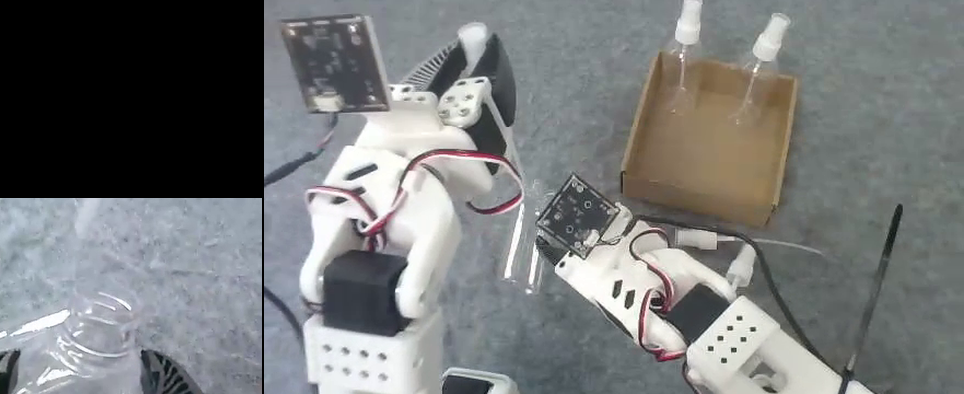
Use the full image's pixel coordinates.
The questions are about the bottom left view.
Depth to the spot at pixel (53,224), please.
1) 12.5 cm
2) 18.7 cm
3) 27.8 cm
3)
Tell me the distance from the camera to the spot at pixel (51,224).
1) 27.8 cm
2) 54.7 cm
3) 39.0 cm
4) 76.7 cm
1)
How far does the spot at pixel (55,198) lie from the point of view of this shot?
1) 17.7 cm
2) 10.8 cm
3) 29.1 cm
4) 6.6 cm
3)
what depth is the spot at pixel (10,251) at
1) 25.6 cm
2) 38.0 cm
1)
How far back is the spot at pixel (63,240) relative to the spot at pixel (7,323), as seen by the camera?
1) 7.0 cm
2) 10.8 cm
3) 4.5 cm
4) 16.8 cm
3)
Judging from the image, how far is the spot at pixel (53,224) from the spot at pixel (55,198)?
1) 6.2 cm
2) 9.6 cm
3) 2.5 cm
4) 3.9 cm
3)
